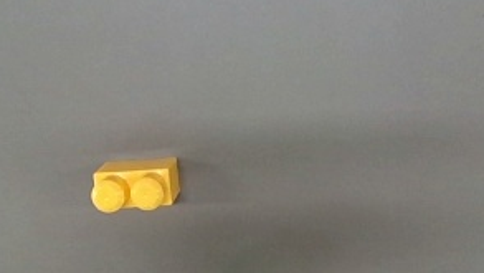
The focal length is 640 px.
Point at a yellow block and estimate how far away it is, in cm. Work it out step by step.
Position in the image: (128, 182)
Opposite edges: (92, 188), (179, 181)
Span in pixels = √((179 - 92)² + (188 - 181)²) = 87 px
Real span ≈ 7.0 cm
Distance = focal length · real span / span in pixels = 640 · 7.0 / 87 = 51.5 cm
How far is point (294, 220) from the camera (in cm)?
56.2
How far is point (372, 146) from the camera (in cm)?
54.8
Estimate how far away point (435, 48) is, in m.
0.53
